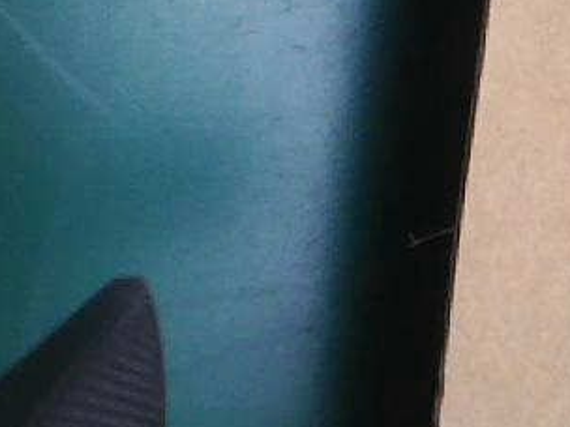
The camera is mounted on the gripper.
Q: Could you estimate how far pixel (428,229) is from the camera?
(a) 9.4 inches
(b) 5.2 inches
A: (a)
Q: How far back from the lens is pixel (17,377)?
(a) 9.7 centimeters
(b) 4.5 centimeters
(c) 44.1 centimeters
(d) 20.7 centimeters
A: (a)
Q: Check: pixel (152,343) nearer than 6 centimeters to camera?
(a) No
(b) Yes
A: (a)
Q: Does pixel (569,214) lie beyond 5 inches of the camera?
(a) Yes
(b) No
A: (a)
